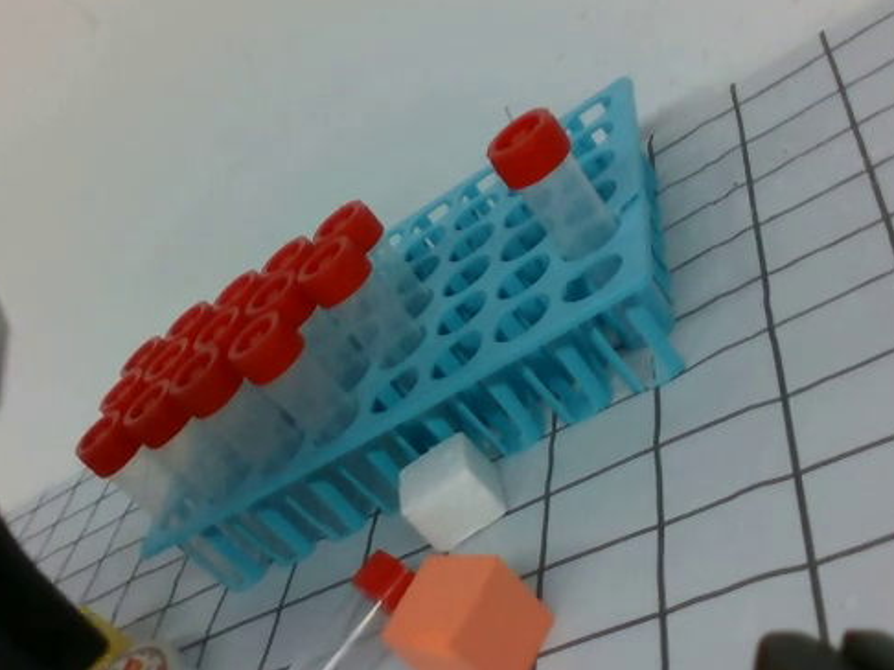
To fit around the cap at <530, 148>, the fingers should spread 29 millimetres.
